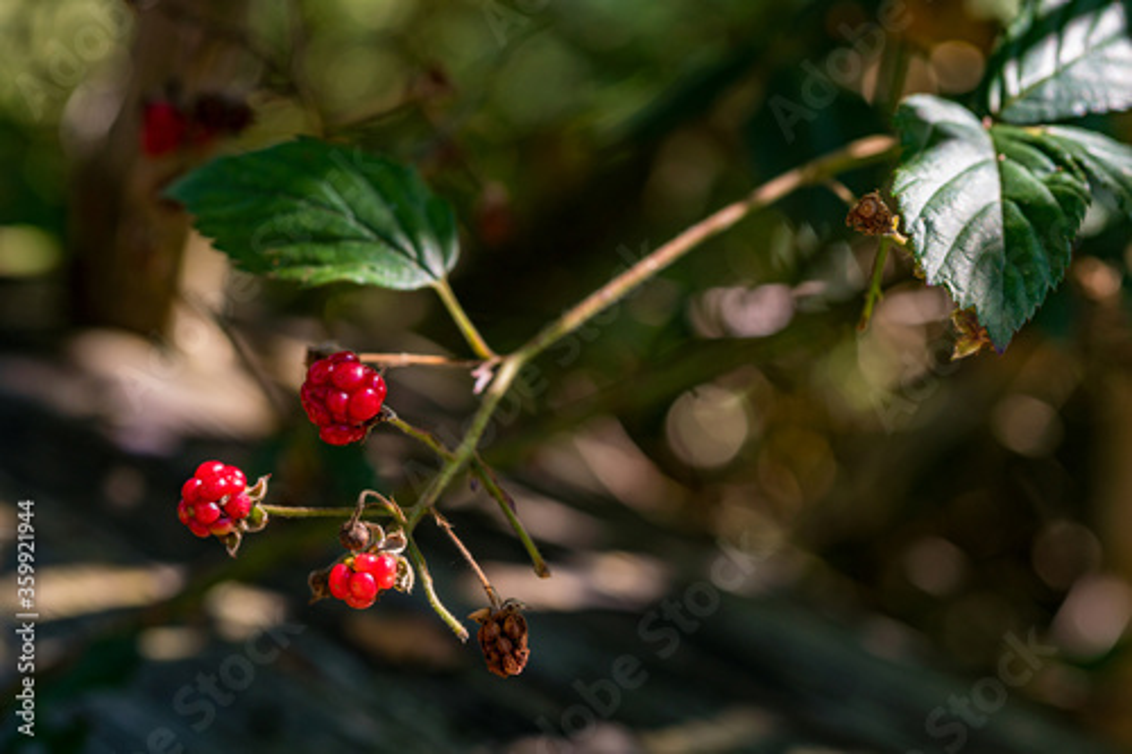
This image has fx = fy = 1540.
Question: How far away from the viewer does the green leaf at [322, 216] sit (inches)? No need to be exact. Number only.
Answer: 9

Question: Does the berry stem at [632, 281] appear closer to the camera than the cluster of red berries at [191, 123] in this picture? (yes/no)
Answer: yes

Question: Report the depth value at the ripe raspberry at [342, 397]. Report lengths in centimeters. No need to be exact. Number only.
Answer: 19

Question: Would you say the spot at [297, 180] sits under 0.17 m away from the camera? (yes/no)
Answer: no

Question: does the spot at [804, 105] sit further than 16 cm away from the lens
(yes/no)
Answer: yes

